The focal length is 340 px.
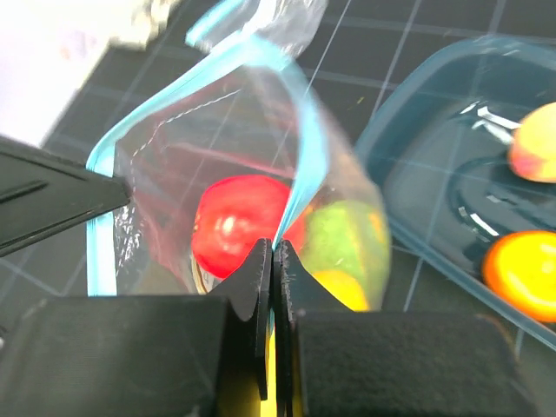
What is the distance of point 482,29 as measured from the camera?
1.507ft

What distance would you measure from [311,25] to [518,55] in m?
0.280

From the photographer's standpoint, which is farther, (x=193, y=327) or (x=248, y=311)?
(x=248, y=311)

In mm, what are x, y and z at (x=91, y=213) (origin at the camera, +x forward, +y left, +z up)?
(167, 93, -3)

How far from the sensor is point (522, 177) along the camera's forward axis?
372 mm

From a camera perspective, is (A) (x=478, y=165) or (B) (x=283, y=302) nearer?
(B) (x=283, y=302)

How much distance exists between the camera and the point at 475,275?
1.153ft

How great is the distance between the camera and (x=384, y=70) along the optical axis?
1.557 ft

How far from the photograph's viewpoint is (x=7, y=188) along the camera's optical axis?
0.152m

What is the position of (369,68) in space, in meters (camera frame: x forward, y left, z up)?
(0.482, -0.129, 0.199)

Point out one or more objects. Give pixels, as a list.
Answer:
- green fruit (340, 236)

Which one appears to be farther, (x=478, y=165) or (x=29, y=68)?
(x=29, y=68)

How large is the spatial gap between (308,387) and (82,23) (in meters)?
0.766

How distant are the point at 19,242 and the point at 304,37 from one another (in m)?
0.474

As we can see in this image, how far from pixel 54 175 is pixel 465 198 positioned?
0.386 metres

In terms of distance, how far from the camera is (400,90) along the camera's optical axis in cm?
36.3

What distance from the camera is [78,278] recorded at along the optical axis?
0.471 metres

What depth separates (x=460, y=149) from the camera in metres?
0.403
